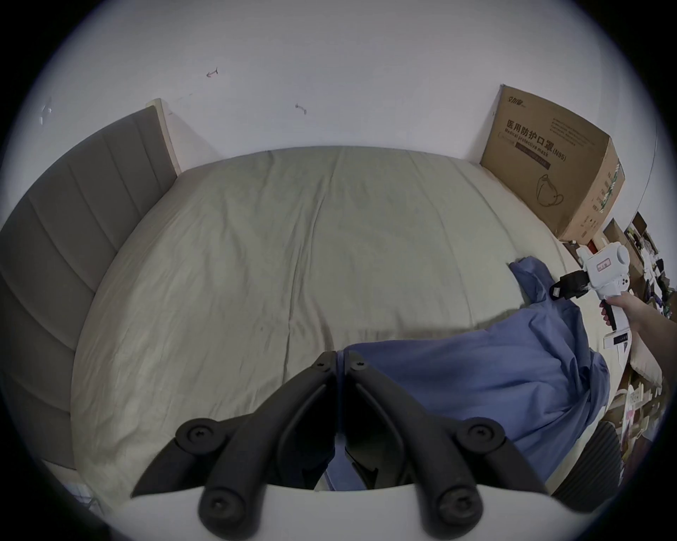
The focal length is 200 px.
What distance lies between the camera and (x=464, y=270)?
0.314 meters

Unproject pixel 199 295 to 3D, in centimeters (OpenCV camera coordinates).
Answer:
(-22.1, 3.9, 26.7)

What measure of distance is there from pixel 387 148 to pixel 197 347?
3.015 feet

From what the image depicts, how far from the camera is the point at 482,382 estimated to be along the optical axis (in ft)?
0.609

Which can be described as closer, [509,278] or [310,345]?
[310,345]

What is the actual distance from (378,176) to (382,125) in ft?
1.242

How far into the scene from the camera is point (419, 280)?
29.9 cm

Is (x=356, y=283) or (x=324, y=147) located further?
(x=324, y=147)

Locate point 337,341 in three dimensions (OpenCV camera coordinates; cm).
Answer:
(-0.2, 8.6, 23.5)

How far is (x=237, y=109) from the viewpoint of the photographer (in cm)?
54.7

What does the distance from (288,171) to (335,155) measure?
20.5 cm

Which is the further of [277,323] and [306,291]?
[306,291]

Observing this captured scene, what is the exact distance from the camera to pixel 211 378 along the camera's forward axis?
194 mm

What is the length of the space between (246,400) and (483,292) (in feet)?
1.260

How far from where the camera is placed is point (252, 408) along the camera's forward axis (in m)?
0.178

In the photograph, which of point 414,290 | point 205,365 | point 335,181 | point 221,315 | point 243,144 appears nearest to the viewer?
point 205,365

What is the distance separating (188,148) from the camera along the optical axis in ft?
1.976

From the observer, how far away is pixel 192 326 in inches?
9.24

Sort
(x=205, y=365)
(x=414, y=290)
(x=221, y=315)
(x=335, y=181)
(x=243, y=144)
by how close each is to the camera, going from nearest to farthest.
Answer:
(x=205, y=365) < (x=221, y=315) < (x=414, y=290) < (x=335, y=181) < (x=243, y=144)

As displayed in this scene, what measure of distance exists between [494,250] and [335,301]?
36.7 centimetres

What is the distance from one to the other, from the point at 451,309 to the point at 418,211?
25.1cm

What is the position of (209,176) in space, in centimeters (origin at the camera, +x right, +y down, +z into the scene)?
(-45.9, -33.6, 56.7)

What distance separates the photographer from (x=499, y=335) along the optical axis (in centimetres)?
22.6
